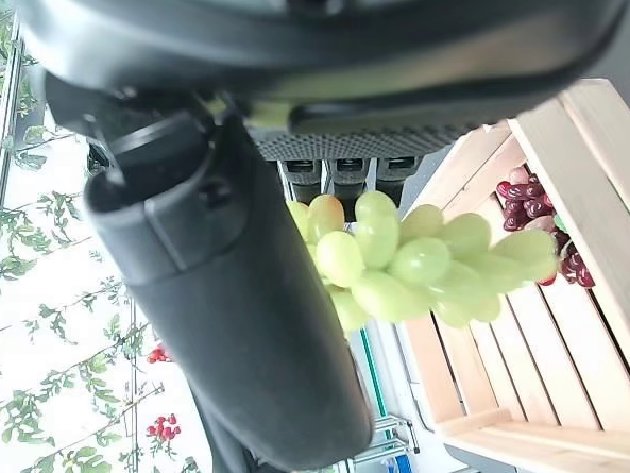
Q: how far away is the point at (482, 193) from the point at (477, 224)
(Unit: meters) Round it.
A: About 0.33 meters.
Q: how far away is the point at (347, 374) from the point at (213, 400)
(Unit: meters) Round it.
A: About 0.03 meters.
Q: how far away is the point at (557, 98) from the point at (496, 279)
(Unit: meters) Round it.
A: About 0.32 meters.
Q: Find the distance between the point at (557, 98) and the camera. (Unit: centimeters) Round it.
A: About 34 centimeters.
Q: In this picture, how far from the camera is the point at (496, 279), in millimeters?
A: About 126 millimeters.
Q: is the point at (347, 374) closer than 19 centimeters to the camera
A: Yes.
